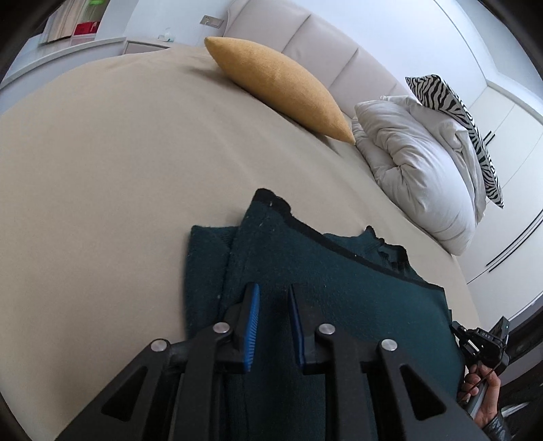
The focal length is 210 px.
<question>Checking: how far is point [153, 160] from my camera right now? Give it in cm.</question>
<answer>Approximately 14.3 centimeters</answer>
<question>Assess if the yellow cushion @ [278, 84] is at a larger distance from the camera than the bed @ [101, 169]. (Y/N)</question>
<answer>Y</answer>
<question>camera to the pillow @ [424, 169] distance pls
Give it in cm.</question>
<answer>Approximately 41.6 centimeters</answer>
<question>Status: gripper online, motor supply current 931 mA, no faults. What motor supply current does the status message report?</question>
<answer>The status message reports a motor supply current of 931 mA.</answer>
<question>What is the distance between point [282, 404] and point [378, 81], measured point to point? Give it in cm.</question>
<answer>Approximately 183.2 centimeters</answer>
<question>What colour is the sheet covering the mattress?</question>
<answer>The sheet is beige.</answer>
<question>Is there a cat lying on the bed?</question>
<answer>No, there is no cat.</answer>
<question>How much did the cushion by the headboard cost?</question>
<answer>I can't tell from the photo how much the cushion cost.</answer>
